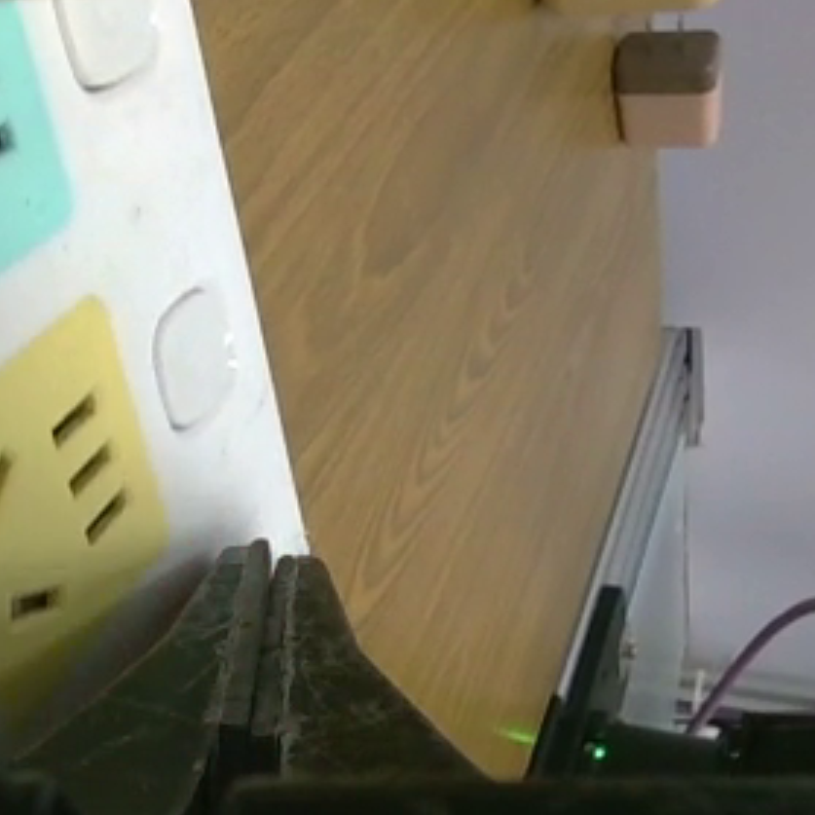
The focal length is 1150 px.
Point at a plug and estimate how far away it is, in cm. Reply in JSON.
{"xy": [664, 65], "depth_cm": 47.1}
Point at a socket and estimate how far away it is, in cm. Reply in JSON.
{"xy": [27, 486], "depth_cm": 11.3}
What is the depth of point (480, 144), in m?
0.327
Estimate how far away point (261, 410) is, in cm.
15.3
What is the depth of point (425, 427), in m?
0.305
